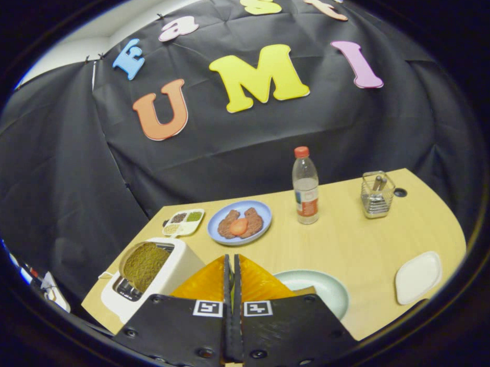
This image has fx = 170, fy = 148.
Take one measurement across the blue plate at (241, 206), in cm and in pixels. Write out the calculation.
Physical size: about 20.8 cm
Edge pixels: (208, 233), (271, 213)
Size in pixels = sqrt((271 - 208)^2 + (233 - 213)^2) = 66 px
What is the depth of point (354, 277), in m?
0.219
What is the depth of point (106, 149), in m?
0.770
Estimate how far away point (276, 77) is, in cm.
54.9
